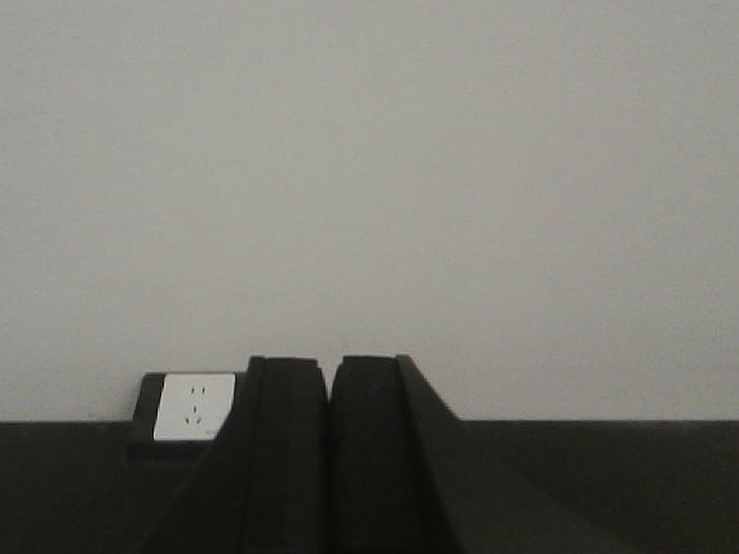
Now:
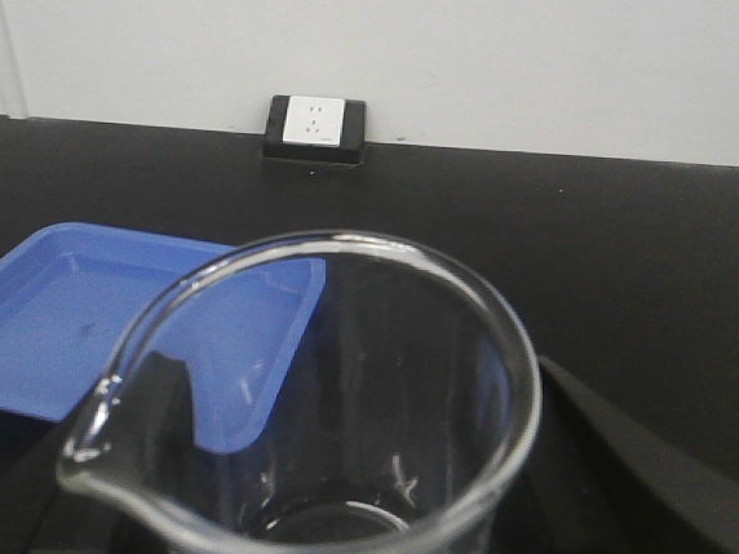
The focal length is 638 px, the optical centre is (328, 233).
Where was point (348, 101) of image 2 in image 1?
[239, 375]
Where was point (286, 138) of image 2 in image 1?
[158, 435]
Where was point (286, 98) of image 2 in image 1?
[160, 378]
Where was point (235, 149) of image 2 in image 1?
[92, 451]
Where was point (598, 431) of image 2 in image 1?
on the gripper
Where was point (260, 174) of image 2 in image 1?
[119, 494]
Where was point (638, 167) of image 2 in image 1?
[589, 434]
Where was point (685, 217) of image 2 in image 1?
[664, 512]
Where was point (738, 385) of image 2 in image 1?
out of view
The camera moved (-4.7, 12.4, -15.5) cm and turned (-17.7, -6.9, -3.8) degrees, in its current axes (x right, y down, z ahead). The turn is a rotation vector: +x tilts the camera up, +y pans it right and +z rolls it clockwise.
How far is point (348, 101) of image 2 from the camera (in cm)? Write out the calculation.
Match in image 1: (239, 375)
Lens distortion: small
Without the rotation = (239, 375) rotated by (17.7, 6.9, 3.8) degrees = (315, 171)
Parallax in y = 171 − 101 = 70 px
Pixels from centre = 171 − 233 = -62 px
Depth = (focal length × move down − pixels from centre × move ahead) / parallax = (638 × 12.4 − (-62) × (-15.5)) / 70 = (7911.2 − 961) / 70 = 6950.2 / 70 = 99.3 cm
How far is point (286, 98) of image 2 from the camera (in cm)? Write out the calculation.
Match in image 1: (160, 378)
Lens distortion: small
Without the rotation = (160, 378) rotated by (17.7, 6.9, 3.8) degrees = (240, 169)
Parallax in y = 169 − 98 = 71 px
Pixels from centre = 169 − 233 = -64 px
Depth = (focal length × move down − pixels from centre × move ahead) / parallax = (638 × 12.4 − (-64) × (-15.5)) / 71 = (7911.2 − 992) / 71 = 6919.2 / 71 = 97.5 cm
